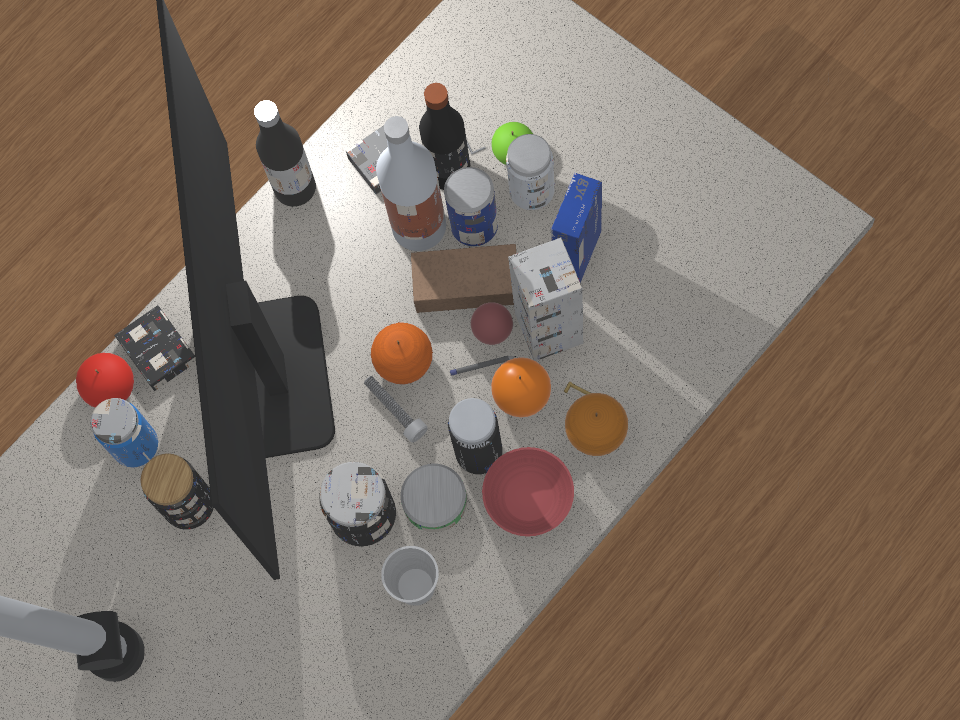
depth from camera for pixel (467, 193)
(in m) Roughly is fine. Return JSON.
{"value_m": 2.3}
How far do you reckon the box at pixel (462, 278) is from the bolt at pixel (397, 411)? (in m) Roughly is fine. Return JSON.
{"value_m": 0.2}
how about the bolt at pixel (397, 411), is it farther than 4 m from the camera
Return JSON.
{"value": false}
Give the depth of the box at pixel (462, 278) relative to the camera. (in m) Roughly is fine. Return JSON.
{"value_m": 2.3}
If you measured from the camera, would the ball at pixel (491, 323) or pixel (958, 540) be closer? Return JSON.
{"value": "ball at pixel (491, 323)"}
